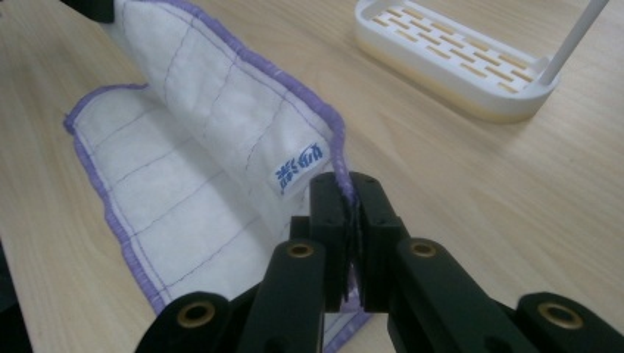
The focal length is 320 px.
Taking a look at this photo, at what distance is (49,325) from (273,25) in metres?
0.289

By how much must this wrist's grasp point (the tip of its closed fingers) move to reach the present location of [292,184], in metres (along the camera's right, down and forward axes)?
(-0.017, -0.003, 0.025)

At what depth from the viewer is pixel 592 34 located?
0.267 metres

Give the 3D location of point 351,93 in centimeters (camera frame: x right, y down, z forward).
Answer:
(3.2, -6.6, 25.5)

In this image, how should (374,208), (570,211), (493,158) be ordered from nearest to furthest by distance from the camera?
(374,208) < (570,211) < (493,158)

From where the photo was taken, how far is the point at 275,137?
0.492 feet

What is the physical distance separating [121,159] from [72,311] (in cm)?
10.6

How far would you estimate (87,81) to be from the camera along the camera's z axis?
29.1cm

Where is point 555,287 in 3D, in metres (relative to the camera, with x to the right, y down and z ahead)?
(0.130, 0.059, 0.169)

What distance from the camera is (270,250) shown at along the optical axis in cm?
19.3

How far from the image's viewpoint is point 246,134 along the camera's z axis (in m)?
0.161

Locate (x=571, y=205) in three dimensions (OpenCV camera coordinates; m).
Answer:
(0.157, 0.017, 0.192)

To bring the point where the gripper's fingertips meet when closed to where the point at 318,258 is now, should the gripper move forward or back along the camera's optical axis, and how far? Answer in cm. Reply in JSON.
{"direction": "back", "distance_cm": 4.3}

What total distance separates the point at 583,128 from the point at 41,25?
0.515 meters

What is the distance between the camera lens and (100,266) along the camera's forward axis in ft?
0.647

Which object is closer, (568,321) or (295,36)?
(568,321)

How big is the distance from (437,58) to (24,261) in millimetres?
312

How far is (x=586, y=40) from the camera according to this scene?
0.867 feet

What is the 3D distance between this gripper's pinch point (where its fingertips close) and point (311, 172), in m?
0.026

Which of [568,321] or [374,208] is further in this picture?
[374,208]

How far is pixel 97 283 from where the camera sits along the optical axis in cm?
19.2

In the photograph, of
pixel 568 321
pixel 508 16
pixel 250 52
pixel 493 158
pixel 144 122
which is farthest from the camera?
pixel 508 16

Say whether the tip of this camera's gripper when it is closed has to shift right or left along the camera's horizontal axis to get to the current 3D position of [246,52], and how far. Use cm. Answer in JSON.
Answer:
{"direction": "left", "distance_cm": 4.3}

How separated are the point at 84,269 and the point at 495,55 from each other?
1.071 ft

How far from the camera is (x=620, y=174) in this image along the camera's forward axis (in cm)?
19.9

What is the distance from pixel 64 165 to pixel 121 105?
0.063 metres

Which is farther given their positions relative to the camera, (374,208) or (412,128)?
(412,128)
